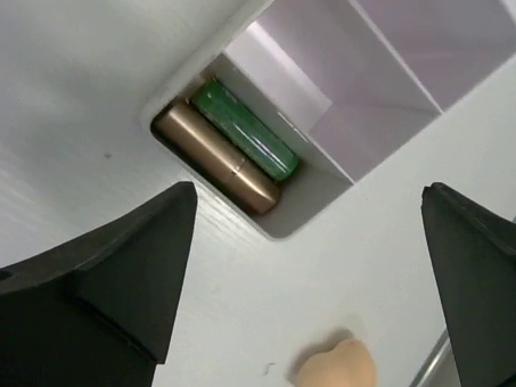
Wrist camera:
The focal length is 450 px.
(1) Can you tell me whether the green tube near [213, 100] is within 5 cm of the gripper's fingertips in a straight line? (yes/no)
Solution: no
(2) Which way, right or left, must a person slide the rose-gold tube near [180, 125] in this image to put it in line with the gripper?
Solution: right
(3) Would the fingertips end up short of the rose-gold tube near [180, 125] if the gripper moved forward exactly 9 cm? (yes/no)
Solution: no
